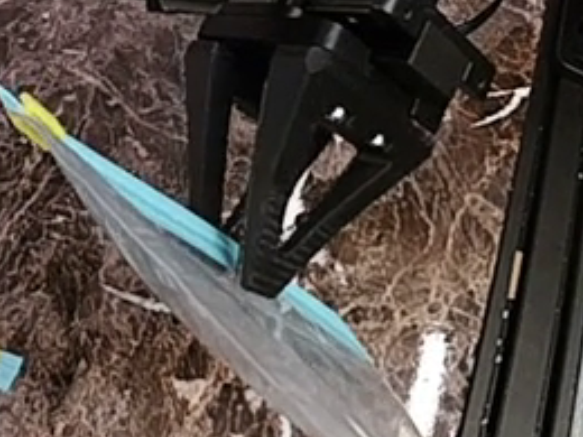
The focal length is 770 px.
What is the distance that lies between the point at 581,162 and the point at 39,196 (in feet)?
1.044

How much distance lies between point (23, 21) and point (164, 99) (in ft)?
0.319

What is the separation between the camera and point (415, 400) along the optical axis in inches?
13.96

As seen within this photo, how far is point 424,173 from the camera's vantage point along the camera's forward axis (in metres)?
0.417

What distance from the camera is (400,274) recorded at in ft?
1.262

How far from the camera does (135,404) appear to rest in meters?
0.329

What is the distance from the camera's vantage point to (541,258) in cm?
40.7

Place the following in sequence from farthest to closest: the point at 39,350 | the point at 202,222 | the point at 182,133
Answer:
1. the point at 182,133
2. the point at 39,350
3. the point at 202,222

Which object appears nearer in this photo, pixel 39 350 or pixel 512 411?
pixel 39 350

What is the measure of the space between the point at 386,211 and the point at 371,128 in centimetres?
15.3

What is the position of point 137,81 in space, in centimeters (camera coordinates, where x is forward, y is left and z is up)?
(40.7, 8.4, 7.3)

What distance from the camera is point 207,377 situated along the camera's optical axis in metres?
0.341

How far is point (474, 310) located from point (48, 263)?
212 millimetres

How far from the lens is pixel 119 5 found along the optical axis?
1.407 ft

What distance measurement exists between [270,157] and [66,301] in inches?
6.01

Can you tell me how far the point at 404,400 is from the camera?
0.354m

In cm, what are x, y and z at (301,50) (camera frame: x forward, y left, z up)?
(23.2, -0.2, 5.1)

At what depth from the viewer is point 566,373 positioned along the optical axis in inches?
14.77

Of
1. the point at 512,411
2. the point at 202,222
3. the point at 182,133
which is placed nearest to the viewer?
the point at 202,222

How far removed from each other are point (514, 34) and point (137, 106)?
9.95 inches

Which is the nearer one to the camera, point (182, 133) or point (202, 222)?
point (202, 222)

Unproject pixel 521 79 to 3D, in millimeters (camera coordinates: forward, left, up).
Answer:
(467, -144, 89)
